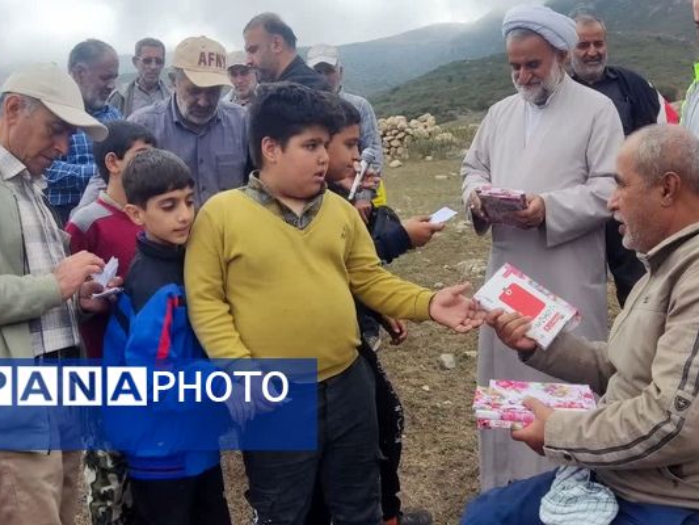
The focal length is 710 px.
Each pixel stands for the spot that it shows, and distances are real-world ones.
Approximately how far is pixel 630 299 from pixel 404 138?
1799 cm

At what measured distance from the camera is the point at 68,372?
101 inches

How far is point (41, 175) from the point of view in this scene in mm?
2536

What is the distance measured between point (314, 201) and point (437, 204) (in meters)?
9.02

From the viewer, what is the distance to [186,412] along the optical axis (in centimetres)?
245

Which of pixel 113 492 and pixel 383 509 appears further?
pixel 383 509

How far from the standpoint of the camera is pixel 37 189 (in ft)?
8.23

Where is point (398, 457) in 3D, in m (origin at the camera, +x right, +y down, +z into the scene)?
(0.21, 0.86, 3.17)

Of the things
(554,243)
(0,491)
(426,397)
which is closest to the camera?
(0,491)

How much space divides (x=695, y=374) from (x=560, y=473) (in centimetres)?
57

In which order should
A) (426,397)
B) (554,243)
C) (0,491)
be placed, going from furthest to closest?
(426,397) > (554,243) > (0,491)

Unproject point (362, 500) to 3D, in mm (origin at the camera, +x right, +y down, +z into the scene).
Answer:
(49, 890, 2673)

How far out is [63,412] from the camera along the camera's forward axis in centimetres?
255

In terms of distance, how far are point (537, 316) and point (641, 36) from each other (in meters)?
59.7

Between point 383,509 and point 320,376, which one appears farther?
point 383,509

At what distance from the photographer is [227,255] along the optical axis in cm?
240

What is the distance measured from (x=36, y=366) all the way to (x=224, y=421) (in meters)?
0.68

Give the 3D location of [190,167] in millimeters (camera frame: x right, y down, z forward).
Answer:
(-858, -514, 3854)

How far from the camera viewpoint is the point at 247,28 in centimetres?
470

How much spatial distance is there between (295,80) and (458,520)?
8.73 ft

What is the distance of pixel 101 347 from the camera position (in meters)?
2.73

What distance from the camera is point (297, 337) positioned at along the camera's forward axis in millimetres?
2474

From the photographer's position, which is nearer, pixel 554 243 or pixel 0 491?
pixel 0 491
